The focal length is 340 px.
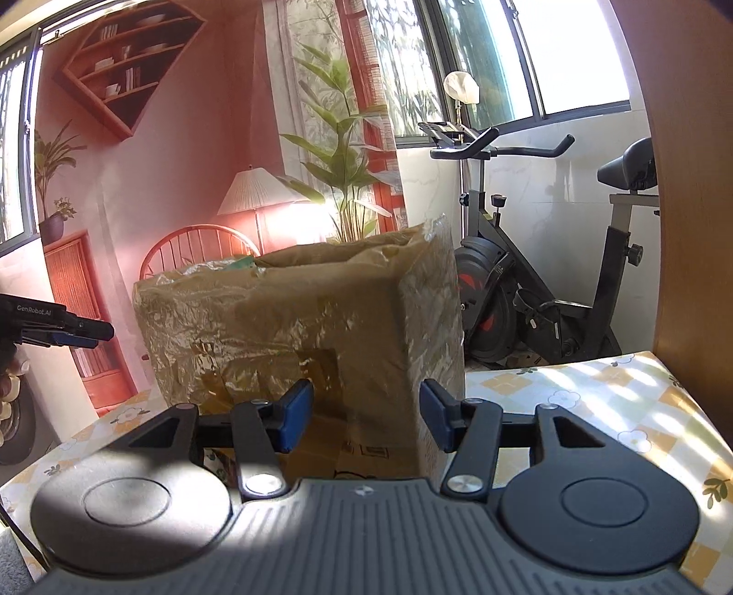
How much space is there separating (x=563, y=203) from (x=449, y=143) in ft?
1.62

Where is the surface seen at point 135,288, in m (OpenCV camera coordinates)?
(-0.233, -0.014, 0.292)

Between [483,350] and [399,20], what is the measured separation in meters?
1.86

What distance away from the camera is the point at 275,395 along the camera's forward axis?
0.24 metres

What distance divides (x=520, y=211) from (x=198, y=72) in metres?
1.34

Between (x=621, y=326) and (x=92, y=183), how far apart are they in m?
1.80

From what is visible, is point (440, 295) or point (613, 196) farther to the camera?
point (613, 196)

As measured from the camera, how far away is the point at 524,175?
123.8cm

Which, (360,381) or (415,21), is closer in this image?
(360,381)

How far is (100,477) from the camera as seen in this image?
4.6 cm

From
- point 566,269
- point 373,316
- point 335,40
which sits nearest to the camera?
point 373,316

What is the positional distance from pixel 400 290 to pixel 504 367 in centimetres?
132.2

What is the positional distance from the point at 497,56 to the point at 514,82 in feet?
0.65

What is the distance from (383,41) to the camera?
1467mm

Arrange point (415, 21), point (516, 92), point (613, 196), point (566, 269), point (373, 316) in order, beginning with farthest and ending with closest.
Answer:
point (415, 21) → point (516, 92) → point (566, 269) → point (613, 196) → point (373, 316)

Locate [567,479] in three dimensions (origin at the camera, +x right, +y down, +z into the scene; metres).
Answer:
(0.039, 0.034, 0.051)

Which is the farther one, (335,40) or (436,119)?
(436,119)

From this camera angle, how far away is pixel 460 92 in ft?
4.70

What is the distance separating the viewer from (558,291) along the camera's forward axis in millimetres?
1231

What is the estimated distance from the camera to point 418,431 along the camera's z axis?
206 mm

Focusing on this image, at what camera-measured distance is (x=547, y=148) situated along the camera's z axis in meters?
1.06

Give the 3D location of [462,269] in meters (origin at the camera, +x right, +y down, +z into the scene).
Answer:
(0.396, -0.131, 1.334)

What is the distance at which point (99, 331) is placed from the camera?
0.830 ft
